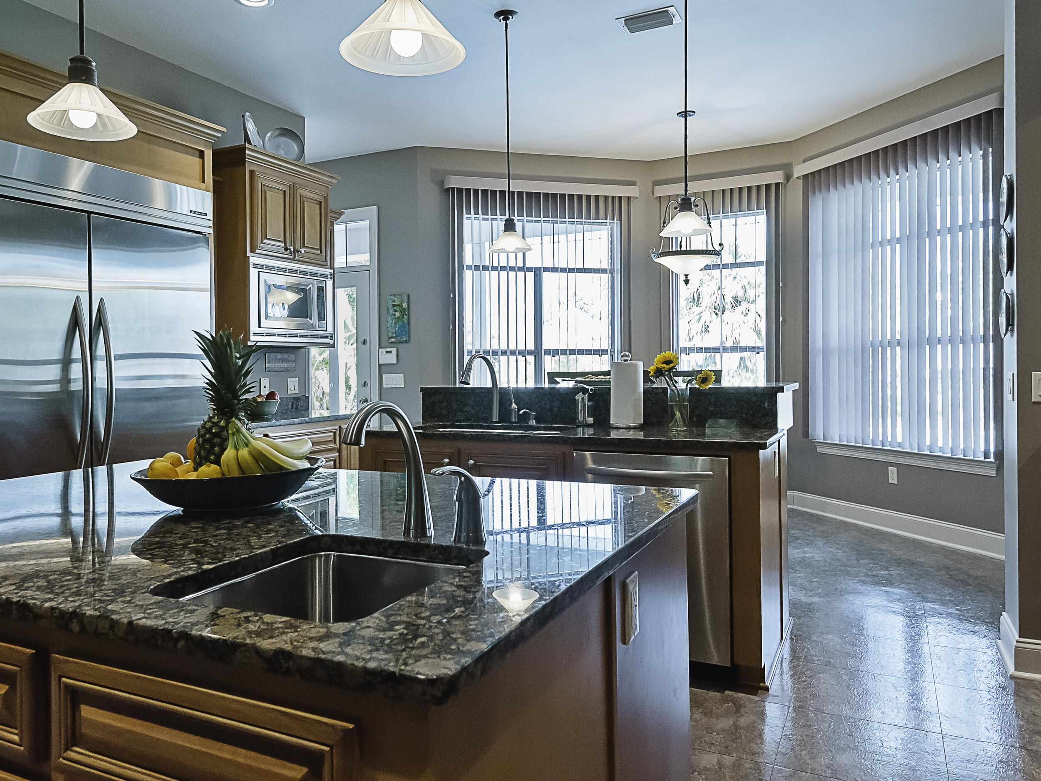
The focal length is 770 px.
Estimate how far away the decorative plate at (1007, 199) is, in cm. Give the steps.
Opposite edges: (1007, 174), (1005, 221)
Real span ≈ 18.5 cm
Span in the image = sqrt((1007 - 1005)^2 + (221 - 174)^2) = 47 px
Depth = focal length * real span / span in the image = 770 * 18.5 / 47 = 303.1 cm
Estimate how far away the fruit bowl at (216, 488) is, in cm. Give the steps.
Opposite edges: (130, 477), (324, 462)
Real span ≈ 41.4 cm
Span in the image = sqrt((324 - 130)^2 + (477 - 462)^2) = 195 px
Depth = focal length * real span / span in the image = 770 * 41.4 / 195 = 163.5 cm
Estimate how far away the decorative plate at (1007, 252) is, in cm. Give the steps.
Opposite edges: (1006, 228), (1006, 276)
Real span ≈ 19.6 cm
Span in the image = 276 - 228 = 48 px
Depth = focal length * real span / span in the image = 770 * 19.6 / 48 = 314.4 cm
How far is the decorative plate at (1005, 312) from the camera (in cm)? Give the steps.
Opposite edges: (1005, 290), (1005, 336)
Real span ≈ 18.2 cm
Span in the image = 336 - 290 = 46 px
Depth = focal length * real span / span in the image = 770 * 18.2 / 46 = 304.7 cm
